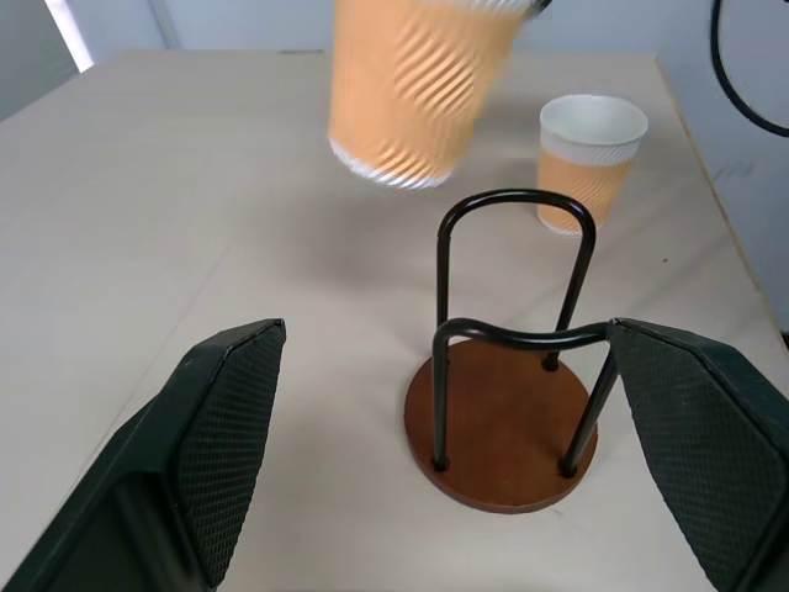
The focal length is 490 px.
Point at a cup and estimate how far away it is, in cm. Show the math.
Position in the image: (576, 141)
Endpoints: (541, 133), (626, 171)
Apparent size = sqrt((626 - 541)**2 + (171 - 133)**2) = 93 px
Physical size ~ 6.6 cm
Depth = focal length * physical size / apparent size = 490 * 6.6 / 93 = 34.8 cm
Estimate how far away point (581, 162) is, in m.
0.332
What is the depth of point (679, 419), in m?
0.078
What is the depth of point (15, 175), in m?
0.503
